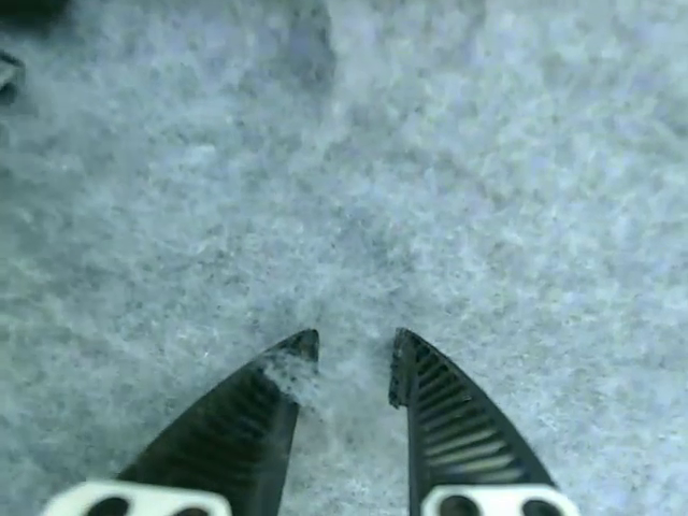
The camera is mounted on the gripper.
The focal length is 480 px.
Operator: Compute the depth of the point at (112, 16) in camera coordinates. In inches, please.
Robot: about 4.0in
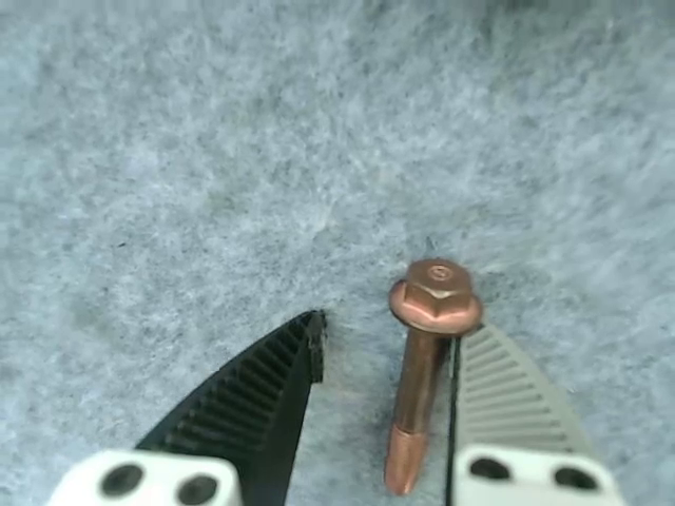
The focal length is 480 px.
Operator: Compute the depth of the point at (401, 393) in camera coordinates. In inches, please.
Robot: about 4.9in
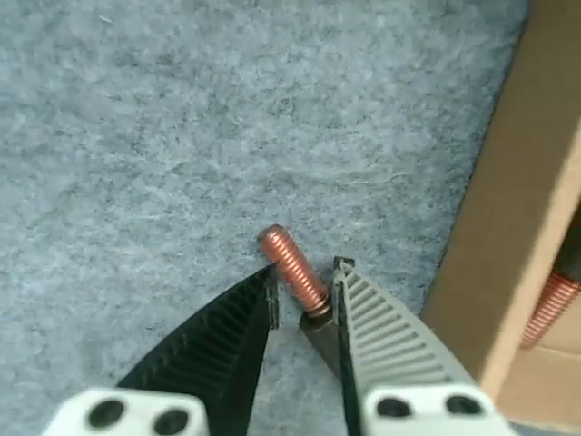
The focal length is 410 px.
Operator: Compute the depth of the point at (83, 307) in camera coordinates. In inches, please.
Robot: about 5.5in
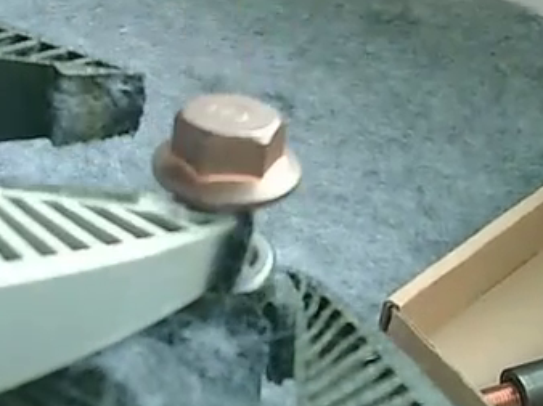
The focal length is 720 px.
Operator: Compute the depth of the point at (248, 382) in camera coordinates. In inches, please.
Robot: about 4.5in
